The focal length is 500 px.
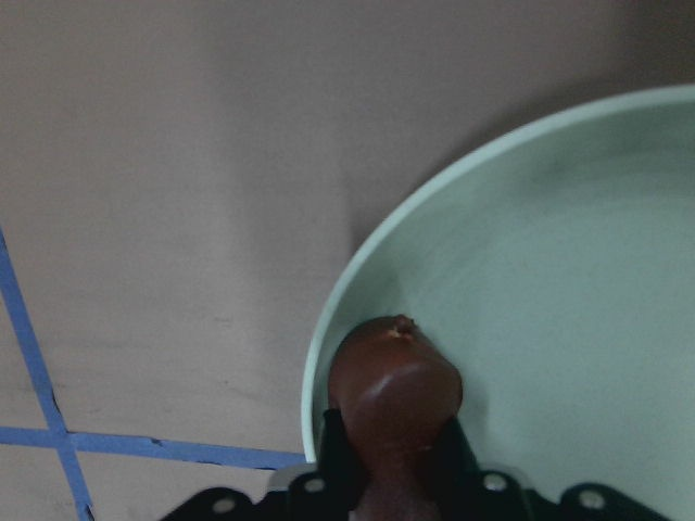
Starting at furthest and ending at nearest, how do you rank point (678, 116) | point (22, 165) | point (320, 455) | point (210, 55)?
point (22, 165), point (210, 55), point (320, 455), point (678, 116)

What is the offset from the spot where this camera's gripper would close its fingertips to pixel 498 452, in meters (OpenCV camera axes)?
(0.038, 0.006, 0.009)

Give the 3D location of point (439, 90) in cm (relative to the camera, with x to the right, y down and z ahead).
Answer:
(2.4, -4.7, 13.8)

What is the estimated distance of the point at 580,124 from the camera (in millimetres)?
112

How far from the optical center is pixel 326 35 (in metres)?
0.140

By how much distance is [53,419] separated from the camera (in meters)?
0.220

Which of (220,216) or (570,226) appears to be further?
(220,216)

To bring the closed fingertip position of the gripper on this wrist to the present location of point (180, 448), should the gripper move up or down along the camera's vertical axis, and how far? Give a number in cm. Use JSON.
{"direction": "down", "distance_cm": 2.0}

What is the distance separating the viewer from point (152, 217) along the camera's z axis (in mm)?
174

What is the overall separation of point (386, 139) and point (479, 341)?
0.068 m

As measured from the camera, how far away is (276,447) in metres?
0.196

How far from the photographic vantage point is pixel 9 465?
0.783 feet

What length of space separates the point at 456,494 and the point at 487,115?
97 millimetres

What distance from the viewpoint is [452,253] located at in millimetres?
146

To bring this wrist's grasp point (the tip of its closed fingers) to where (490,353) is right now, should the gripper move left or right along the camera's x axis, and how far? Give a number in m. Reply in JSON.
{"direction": "right", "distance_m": 0.031}

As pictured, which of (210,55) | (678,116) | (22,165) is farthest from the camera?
(22,165)

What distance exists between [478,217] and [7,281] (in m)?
0.184

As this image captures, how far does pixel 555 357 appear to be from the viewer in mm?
153

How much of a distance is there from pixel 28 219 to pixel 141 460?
0.361 ft

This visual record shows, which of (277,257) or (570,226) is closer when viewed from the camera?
(570,226)

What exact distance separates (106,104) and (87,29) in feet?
0.074

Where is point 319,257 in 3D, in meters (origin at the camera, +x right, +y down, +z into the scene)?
(-0.011, -0.001, 0.164)

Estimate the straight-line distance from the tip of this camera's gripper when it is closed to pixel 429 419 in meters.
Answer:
0.036

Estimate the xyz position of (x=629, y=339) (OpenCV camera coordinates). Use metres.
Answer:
(0.081, 0.023, 0.146)

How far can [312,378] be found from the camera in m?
0.148

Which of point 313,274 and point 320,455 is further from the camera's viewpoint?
point 313,274

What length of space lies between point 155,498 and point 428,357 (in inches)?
6.37
